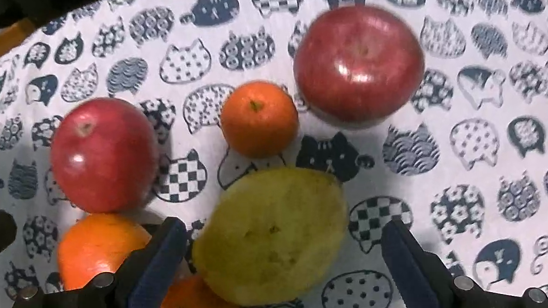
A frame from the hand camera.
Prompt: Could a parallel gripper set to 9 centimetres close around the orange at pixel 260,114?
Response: Yes

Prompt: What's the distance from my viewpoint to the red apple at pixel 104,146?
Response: About 12.6 centimetres.

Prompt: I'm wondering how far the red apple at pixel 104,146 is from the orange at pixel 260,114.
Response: That's roughly 8.3 centimetres.

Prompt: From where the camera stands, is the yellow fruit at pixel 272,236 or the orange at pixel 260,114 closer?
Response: Closer: the yellow fruit

